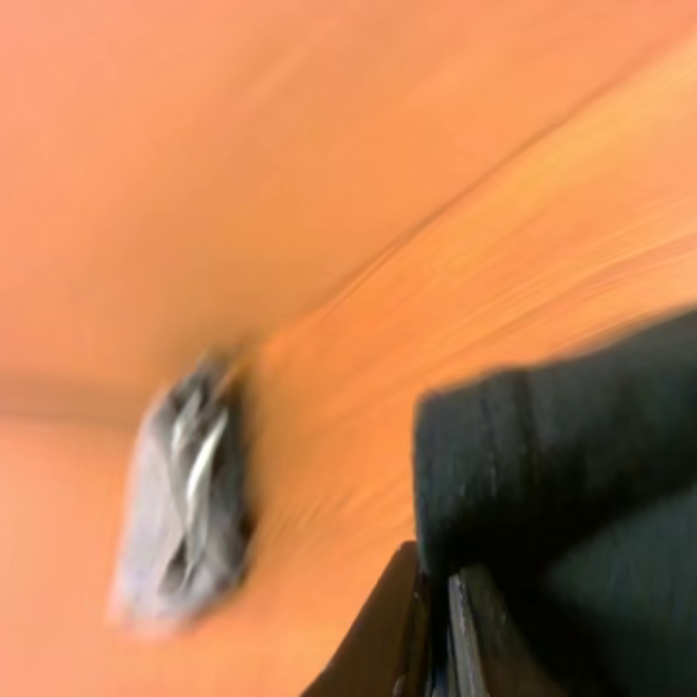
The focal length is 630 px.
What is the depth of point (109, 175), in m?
0.549
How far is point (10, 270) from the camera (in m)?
0.664
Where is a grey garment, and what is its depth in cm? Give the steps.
Location: (182, 545)
Endpoints: (170, 629), (209, 358)
Size in the image = sqrt((209 - 170)^2 + (629 - 358)^2) = 274 px
Physical size ≈ 34.1 cm
Distance = focal length * physical size / size in the image = 630 * 34.1 / 274 = 78.4 cm
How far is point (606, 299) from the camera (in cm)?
44.0
